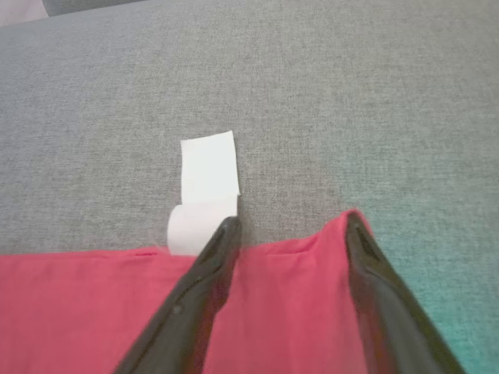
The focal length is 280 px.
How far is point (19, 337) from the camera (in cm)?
10.4
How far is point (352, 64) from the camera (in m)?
0.150
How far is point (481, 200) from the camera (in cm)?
11.4
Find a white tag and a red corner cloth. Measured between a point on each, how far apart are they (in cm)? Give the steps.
White tag: at (210, 188), depth ≈ 12.4 cm
Red corner cloth: at (34, 318), depth ≈ 10.7 cm
Gap in the image plane ≈ 8.3 cm
Depth gap = 12.4 − 10.7 = 1.7 cm
Straight-line distance = √(gap in the image plane² + depth gap²) = √(8.3² + 1.7²) = 8.5 cm
